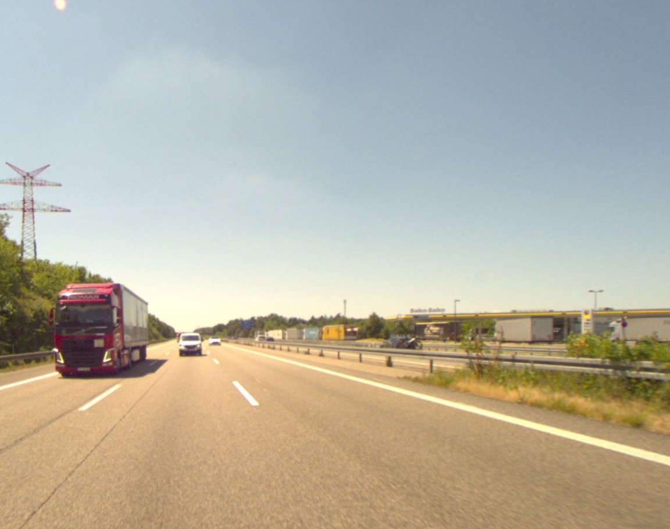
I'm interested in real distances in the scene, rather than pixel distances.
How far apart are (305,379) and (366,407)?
692 cm

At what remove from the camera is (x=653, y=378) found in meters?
11.0

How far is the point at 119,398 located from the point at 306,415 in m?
5.78

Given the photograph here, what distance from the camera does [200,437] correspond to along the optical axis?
7.95 metres

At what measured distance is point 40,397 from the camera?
12959mm

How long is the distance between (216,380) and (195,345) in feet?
70.8

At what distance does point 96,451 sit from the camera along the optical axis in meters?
6.80

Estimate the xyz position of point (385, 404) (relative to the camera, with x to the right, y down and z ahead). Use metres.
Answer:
(0.96, 3.10, 12.02)

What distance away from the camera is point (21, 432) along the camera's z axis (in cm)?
812

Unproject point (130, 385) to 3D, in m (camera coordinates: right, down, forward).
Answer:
(-6.86, 3.96, 16.29)

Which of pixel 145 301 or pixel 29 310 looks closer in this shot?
pixel 145 301

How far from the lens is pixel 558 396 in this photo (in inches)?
486

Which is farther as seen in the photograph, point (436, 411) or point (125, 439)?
point (436, 411)

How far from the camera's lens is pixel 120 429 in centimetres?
852

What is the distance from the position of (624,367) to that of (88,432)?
9905 millimetres

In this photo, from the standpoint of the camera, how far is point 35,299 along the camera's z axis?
42.6 metres

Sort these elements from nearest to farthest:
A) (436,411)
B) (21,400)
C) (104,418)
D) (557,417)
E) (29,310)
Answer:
(104,418), (557,417), (436,411), (21,400), (29,310)

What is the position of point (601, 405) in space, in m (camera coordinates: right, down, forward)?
(4.54, 2.63, 10.91)

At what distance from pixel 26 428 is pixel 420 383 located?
35.3 feet

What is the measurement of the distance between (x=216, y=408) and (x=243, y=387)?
15.3 feet

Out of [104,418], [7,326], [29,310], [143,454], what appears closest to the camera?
[143,454]

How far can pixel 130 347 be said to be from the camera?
23.4 meters

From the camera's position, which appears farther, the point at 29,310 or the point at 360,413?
the point at 29,310
